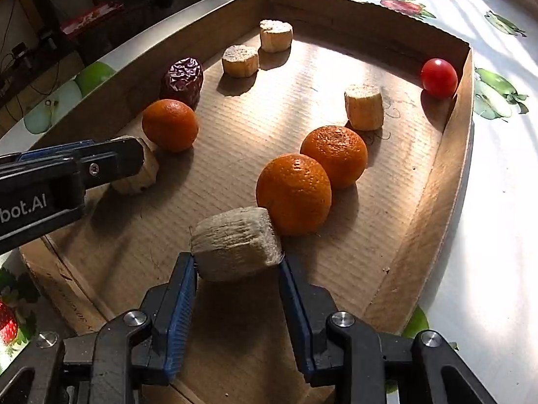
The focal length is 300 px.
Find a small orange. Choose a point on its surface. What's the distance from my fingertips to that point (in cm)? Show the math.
Where the fingertips would meet: at (237, 266), depth: about 12.9 cm
Small orange: at (292, 186), depth: about 12.1 cm
Ahead = object depth - fingertip depth = 12.1 - 12.9 = -0.8 cm
Right of the fingertips: about 2.2 cm
Down from the fingertips: about -3.5 cm
Distance = sqrt(ahead^2 + right^2 + down^2) = sqrt((-0.8)^2 + 2.2^2 + (-3.5)^2) = 4.2 cm
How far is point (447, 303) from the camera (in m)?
0.110
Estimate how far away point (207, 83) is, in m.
0.219
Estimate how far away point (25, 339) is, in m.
0.120
